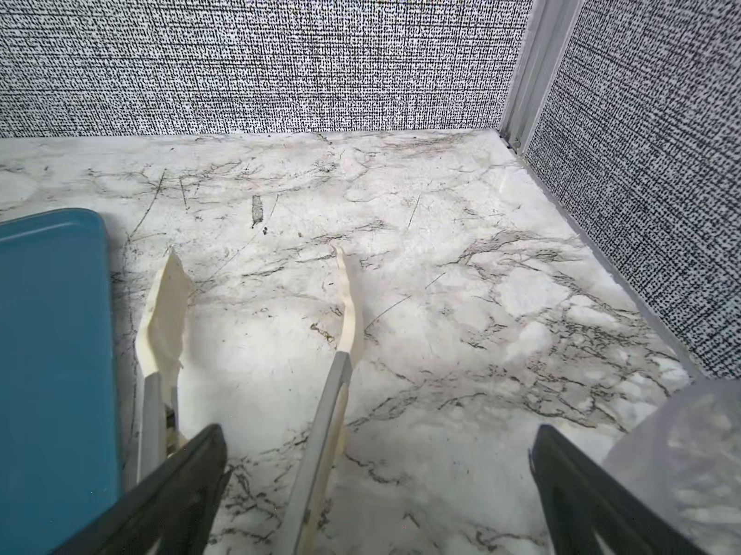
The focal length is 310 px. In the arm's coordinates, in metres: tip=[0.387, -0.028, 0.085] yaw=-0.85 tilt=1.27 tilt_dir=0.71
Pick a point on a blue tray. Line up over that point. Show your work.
Blue tray: pixel (35, 461)
Going straight down, the gripper lands at: (373, 502)
Error right in the image ≈ -0.153 m
Error up in the image ≈ 0.012 m
Image right, in the arm's axes = (cos(yaw), sin(yaw)) = (cos(-0.85), sin(-0.85)) = (0.660, -0.751)
Image up, in the arm's axes = (-sin(yaw), cos(yaw)) = (0.751, 0.660)
Move = error right × image right + error up × image up = -0.153 × (0.660, -0.751) + 0.012 × (0.751, 0.660) = (-0.092, 0.123) m
Goal = tip + move = (0.387, -0.028) + (-0.092, 0.123) = (0.295, 0.095) m
Distance to move = √((-0.092)² + 0.123²) = 0.154 m
Lined up before the move (within 0.02 m)? 0.154 ≥ 0.02, so no
